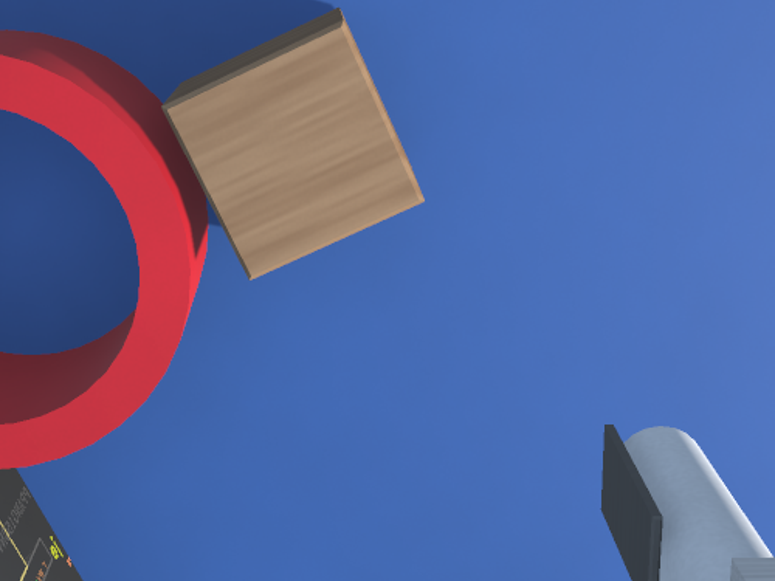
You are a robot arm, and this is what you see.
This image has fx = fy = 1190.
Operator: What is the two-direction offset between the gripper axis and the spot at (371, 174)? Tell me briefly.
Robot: 13mm right and 15mm up, roughly.
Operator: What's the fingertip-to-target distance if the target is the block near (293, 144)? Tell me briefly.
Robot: Something like 124mm.
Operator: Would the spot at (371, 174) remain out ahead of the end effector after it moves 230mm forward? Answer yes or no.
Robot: No.
